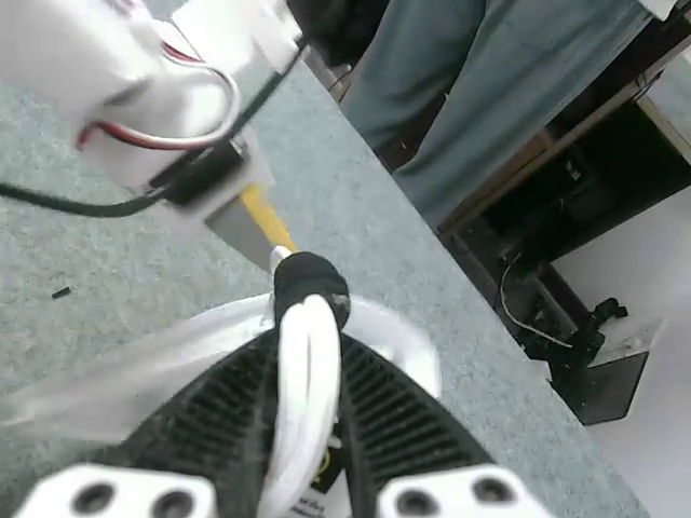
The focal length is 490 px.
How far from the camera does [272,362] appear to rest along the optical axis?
111mm

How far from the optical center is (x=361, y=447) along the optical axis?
0.295 ft

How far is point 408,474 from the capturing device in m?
0.083

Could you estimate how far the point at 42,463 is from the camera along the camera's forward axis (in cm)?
31.2

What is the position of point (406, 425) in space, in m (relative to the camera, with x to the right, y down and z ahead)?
(0.010, 0.032, 0.094)

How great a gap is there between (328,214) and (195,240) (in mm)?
143

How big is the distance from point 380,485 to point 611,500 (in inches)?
21.85

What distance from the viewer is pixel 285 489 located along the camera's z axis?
10.4 cm

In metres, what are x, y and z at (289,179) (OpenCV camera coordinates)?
(-0.068, -0.084, 0.512)

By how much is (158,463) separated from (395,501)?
4.0 cm

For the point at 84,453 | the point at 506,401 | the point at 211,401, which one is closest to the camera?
the point at 211,401

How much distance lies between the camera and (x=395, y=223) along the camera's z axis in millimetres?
555

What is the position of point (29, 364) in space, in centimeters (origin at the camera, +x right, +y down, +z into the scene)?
(-22.2, 7.2, 33.3)

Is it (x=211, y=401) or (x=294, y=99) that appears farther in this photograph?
(x=294, y=99)

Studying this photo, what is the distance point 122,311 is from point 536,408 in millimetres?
419

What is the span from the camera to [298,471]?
0.341ft

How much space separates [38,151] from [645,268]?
1.607m

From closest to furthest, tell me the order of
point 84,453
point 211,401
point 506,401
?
point 211,401 < point 84,453 < point 506,401

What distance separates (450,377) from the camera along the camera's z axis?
488 mm

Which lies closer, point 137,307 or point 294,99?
point 137,307

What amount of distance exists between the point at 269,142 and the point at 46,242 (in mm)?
235

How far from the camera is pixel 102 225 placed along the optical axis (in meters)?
0.402

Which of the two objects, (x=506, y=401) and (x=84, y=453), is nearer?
(x=84, y=453)
